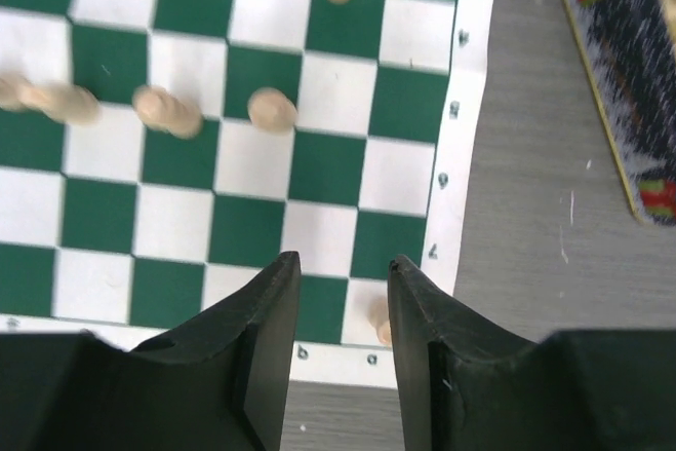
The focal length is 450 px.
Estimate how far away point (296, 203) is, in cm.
22.8
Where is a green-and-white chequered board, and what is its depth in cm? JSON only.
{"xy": [100, 225], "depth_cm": 22.2}
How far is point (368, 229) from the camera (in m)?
0.23
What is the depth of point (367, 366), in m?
0.24
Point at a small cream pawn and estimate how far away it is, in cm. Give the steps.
Position in the image: (272, 109)
Edge pixels: (263, 129), (281, 93)
Span in pixels = sqrt((281 - 263)^2 + (129 - 93)^2) = 40 px
Actual span ≈ 1.7 cm
Distance = focal length * actual span / span in pixels = 450 * 1.7 / 40 = 19.1 cm
